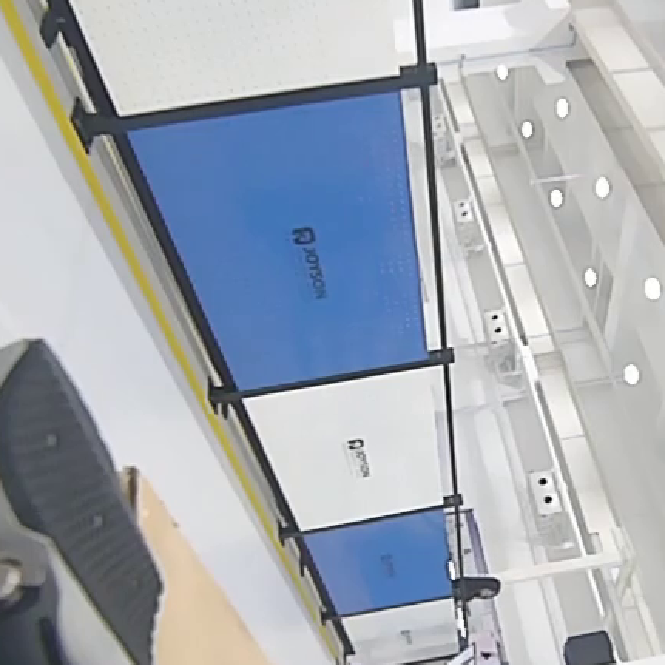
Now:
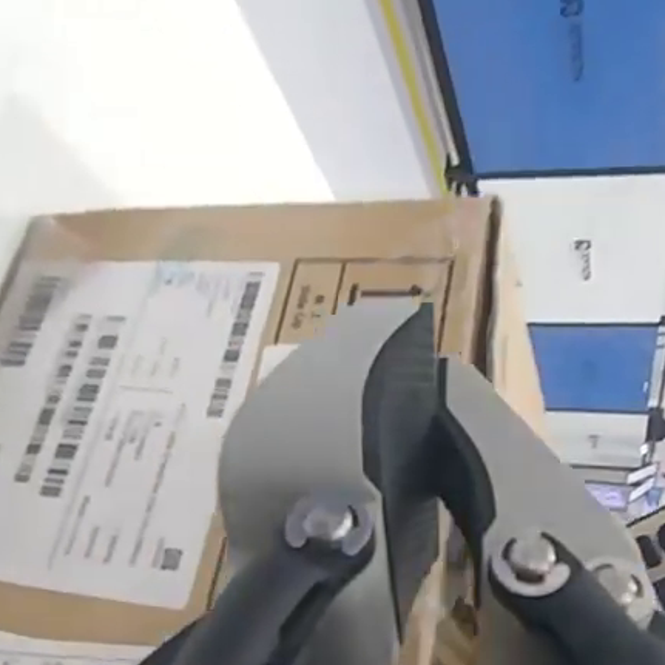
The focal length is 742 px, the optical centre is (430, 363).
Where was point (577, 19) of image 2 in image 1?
[311, 246]
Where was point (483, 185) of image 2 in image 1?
[249, 402]
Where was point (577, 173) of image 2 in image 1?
[342, 377]
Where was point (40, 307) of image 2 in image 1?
out of view
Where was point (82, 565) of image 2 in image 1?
out of view
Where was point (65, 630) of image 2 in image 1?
out of view
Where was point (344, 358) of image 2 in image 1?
moved
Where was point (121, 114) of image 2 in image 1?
out of view
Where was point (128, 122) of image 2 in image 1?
out of view
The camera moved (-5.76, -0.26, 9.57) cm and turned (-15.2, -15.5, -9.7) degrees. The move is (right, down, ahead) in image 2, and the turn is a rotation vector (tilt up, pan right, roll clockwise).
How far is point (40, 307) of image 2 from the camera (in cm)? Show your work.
In image 1: out of view, so can't triangulate
Estimated depth ≈ 23.5 cm
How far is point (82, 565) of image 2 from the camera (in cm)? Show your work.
In image 1: out of view, so can't triangulate
Estimated depth ≈ 19.4 cm
